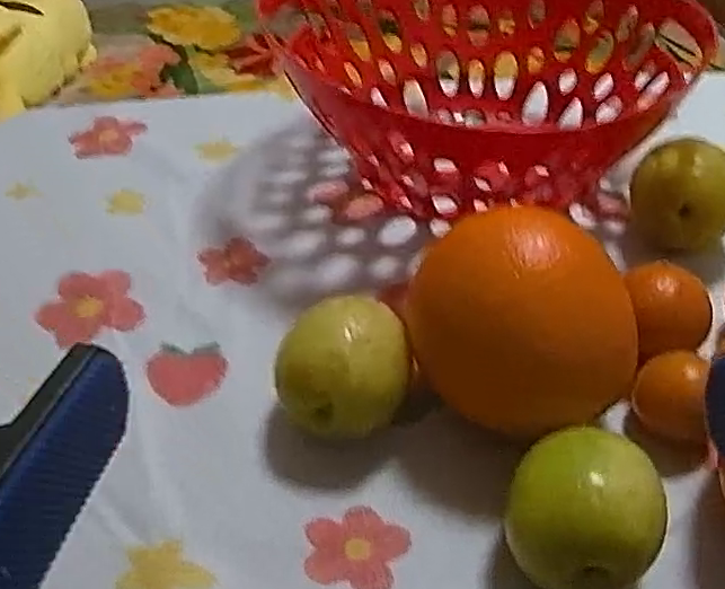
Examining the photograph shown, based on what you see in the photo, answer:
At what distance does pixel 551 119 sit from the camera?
429 mm

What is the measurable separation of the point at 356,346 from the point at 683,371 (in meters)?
0.120

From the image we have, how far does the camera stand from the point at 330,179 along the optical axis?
1.314ft

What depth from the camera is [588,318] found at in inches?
8.46

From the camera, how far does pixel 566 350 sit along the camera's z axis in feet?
0.699

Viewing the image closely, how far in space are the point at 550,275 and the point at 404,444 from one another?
0.289 ft

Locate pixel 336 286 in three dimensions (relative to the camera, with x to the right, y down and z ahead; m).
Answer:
(-0.012, -0.004, 0.329)

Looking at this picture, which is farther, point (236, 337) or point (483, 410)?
point (236, 337)

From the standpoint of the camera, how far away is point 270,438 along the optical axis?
261 millimetres

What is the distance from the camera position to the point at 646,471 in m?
0.193

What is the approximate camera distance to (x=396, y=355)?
0.797 ft

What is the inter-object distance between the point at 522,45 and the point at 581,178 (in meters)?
0.172

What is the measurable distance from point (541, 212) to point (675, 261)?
0.142 metres

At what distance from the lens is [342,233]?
36.1 centimetres

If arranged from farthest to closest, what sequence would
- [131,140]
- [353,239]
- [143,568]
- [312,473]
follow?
1. [131,140]
2. [353,239]
3. [312,473]
4. [143,568]

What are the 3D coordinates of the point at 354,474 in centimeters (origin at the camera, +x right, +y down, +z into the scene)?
(-0.4, 6.6, 24.9)

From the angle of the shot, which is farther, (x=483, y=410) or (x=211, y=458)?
(x=211, y=458)

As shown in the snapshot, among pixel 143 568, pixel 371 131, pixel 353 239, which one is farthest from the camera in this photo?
pixel 353 239

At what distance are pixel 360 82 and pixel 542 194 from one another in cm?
16.1

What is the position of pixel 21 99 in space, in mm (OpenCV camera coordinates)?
(-508, -262, 905)

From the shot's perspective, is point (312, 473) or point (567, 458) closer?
point (567, 458)

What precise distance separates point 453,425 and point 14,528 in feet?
0.665

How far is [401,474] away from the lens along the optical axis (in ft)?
0.815
